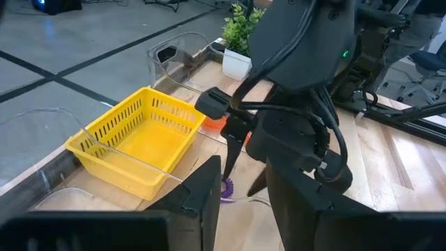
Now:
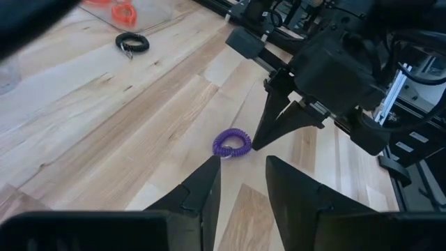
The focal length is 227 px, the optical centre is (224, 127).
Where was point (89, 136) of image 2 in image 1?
out of view
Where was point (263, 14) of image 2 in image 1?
[353, 92]
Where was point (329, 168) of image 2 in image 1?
out of view
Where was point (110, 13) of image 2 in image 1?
hidden
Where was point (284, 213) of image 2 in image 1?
on the gripper
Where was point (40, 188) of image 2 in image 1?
out of view
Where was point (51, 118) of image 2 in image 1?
out of view
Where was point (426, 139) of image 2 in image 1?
out of view
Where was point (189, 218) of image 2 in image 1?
on the gripper
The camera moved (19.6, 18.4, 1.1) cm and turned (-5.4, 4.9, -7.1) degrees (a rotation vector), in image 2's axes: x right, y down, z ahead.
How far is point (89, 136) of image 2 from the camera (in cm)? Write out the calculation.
In image 1: out of view, so can't triangulate
Estimated depth ≈ 23.1 cm
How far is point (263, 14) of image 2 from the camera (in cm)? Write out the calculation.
In image 1: (353, 92)
Lens distortion: small
Without the rotation = (353, 92) rotated by (5.4, -4.9, 7.1) degrees = (335, 87)
Shift in y = 87 - 14 = 73 px
Pixels from centre = 87 - 127 = -40 px
Depth = (focal length · move down - pixels from centre · move ahead) / shift = (227 · 18.4 - (-40) · 1.1) / 73 = (4176.8 - (-44)) / 73 = 4220.8 / 73 = 57.8 cm
